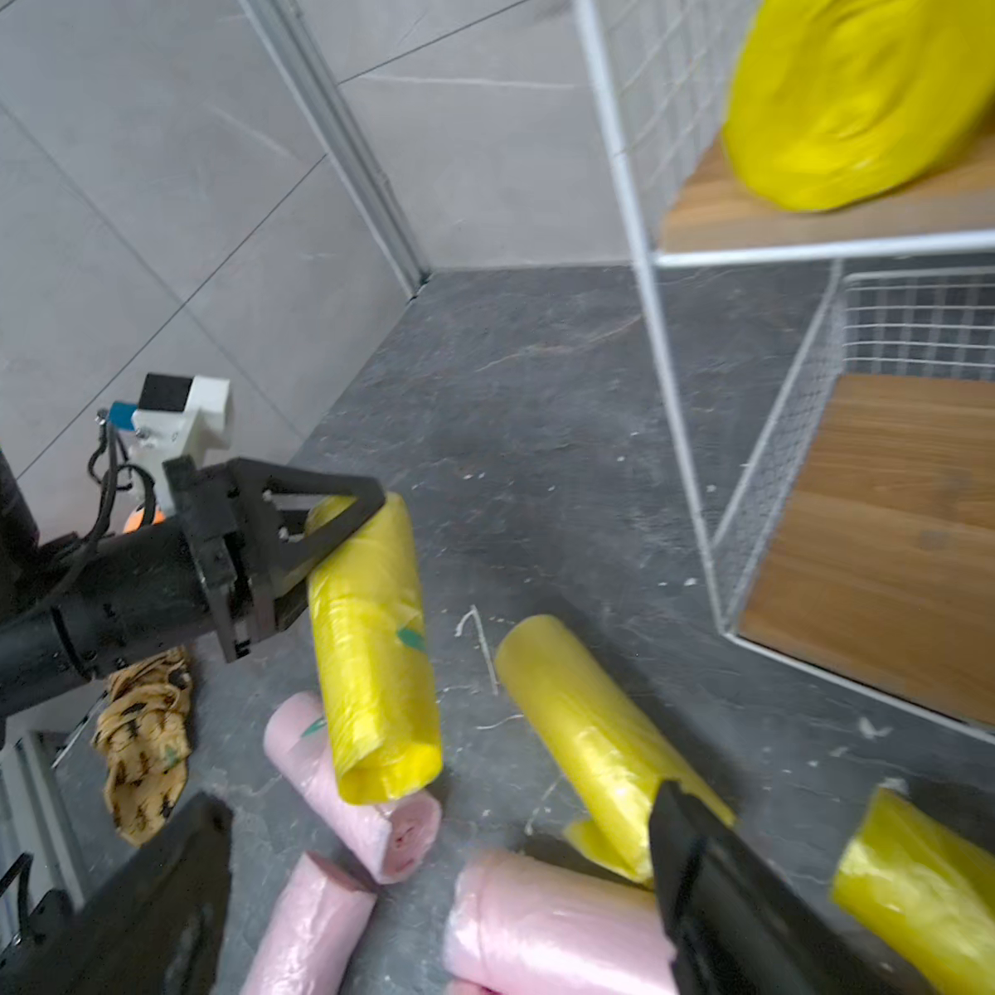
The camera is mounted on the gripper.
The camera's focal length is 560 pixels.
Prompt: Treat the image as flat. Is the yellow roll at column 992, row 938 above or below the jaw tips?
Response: Below.

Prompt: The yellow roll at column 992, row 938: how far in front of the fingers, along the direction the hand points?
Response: 0.046 meters.

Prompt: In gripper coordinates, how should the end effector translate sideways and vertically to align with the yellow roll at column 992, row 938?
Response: 0.183 meters to the right, 0.121 meters down.

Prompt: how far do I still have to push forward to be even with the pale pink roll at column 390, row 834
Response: 0.137 meters.

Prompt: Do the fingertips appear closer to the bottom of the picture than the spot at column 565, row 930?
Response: No.

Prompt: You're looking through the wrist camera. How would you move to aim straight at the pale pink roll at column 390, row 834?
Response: 0.036 meters to the left, 0.208 meters down.

